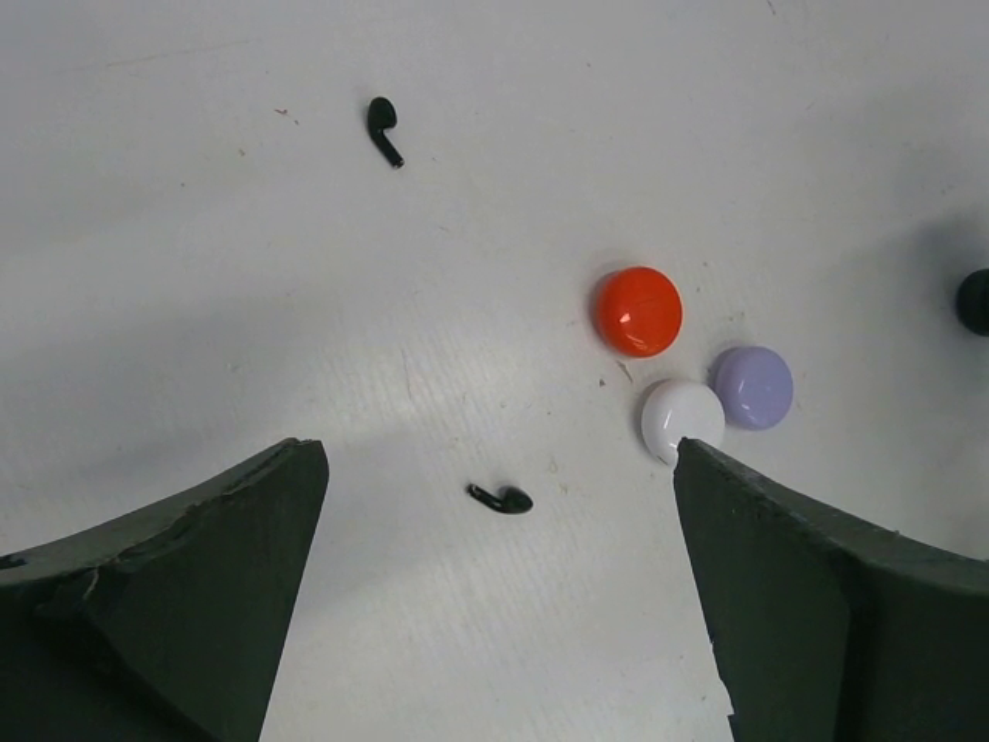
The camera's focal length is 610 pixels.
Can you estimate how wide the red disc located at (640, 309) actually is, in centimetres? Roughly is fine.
5 cm, roughly.
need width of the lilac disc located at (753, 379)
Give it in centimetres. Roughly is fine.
5 cm
